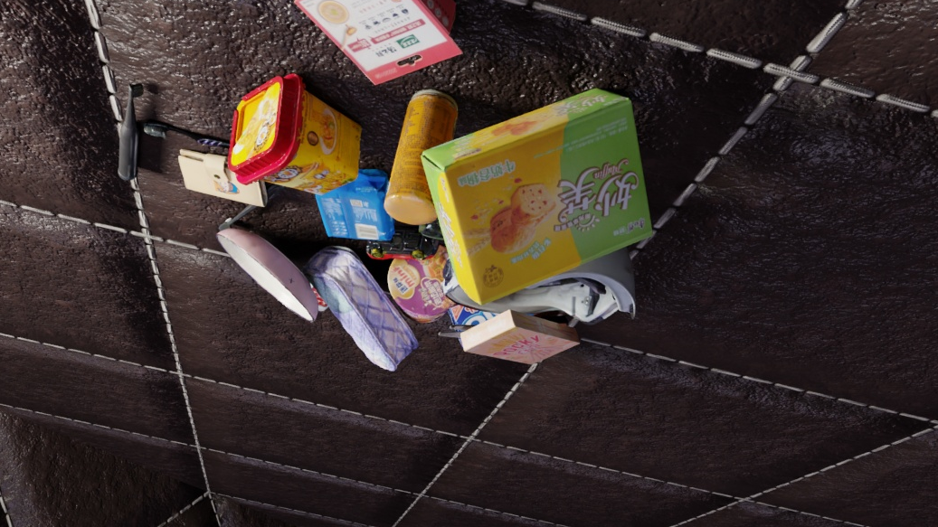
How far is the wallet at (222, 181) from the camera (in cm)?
112.6
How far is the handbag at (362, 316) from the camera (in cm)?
125.0
